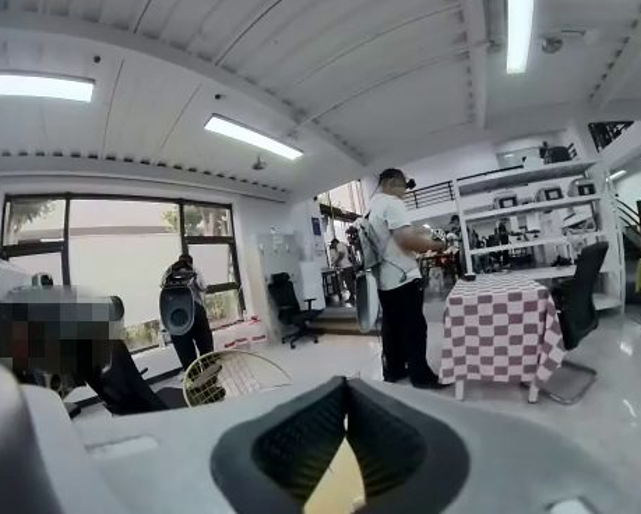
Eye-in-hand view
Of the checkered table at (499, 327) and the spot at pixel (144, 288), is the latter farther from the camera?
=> Yes
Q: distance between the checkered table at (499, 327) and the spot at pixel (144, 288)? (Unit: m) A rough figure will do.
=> 4.4m
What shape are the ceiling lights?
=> Long rectangles
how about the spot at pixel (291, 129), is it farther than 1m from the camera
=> Yes
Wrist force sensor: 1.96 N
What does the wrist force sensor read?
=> The wrist force sensor reads 1.96 N.
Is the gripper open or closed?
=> Partly open, tips together
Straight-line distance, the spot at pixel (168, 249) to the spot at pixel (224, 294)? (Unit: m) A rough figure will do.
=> 1.3m
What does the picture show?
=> A gripper's view of a bright indoor workspace with people wearing gear on their backs, a table with a checkered cloth, office chairs, shelves and large windows.
